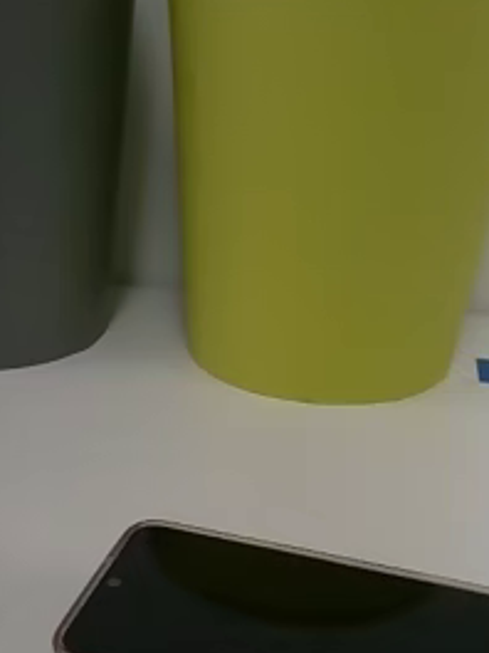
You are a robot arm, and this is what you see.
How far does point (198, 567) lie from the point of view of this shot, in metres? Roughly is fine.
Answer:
0.31 metres
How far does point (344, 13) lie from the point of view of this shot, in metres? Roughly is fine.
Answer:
0.45 metres
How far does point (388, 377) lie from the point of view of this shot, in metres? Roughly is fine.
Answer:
0.54 metres
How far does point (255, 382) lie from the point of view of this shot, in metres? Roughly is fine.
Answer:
0.54 metres
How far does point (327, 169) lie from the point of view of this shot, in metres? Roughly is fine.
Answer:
0.48 metres
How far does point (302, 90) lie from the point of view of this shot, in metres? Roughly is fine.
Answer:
0.47 metres
